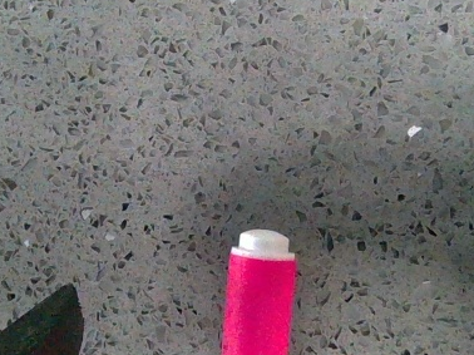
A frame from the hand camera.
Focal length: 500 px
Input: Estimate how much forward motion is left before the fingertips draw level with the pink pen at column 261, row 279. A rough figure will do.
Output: 1 cm.
